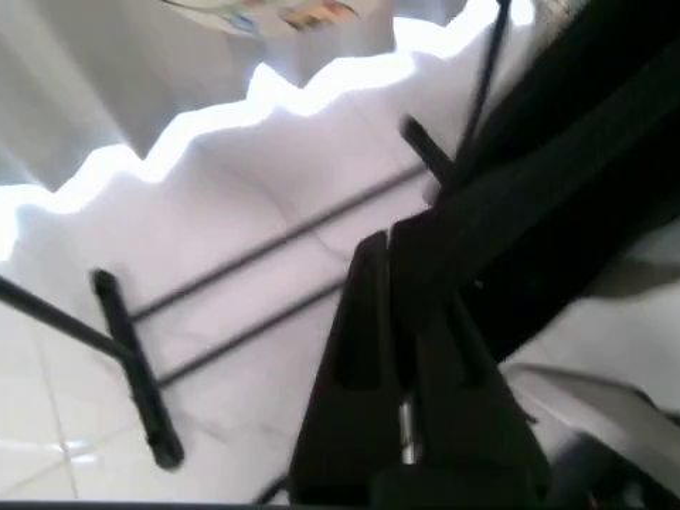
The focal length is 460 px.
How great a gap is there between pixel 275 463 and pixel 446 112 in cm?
82.3

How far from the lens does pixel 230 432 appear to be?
757 mm

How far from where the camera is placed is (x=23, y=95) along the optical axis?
87.7 cm

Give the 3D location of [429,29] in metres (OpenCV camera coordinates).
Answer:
(0.233, -0.584, 1.183)

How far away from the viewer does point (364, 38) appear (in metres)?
1.138

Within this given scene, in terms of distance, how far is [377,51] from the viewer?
3.774 feet

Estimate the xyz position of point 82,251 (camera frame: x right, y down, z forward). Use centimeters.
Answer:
(-49.5, -0.6, 89.3)

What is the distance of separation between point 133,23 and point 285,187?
423 millimetres

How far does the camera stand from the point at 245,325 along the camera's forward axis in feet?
2.764

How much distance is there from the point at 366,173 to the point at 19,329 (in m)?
0.716

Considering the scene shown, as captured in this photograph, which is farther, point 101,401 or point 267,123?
point 267,123

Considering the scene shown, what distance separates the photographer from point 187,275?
878mm

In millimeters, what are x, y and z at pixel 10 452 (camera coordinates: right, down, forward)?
(-520, 313, 730)

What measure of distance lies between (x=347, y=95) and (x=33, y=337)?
0.808m

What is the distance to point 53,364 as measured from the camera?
793 millimetres

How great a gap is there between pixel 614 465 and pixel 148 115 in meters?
1.060

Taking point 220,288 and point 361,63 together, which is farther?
point 361,63

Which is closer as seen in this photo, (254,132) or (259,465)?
(259,465)

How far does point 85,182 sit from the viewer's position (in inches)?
37.82

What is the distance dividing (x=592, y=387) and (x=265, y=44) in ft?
3.064

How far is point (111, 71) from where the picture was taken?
3.034 ft
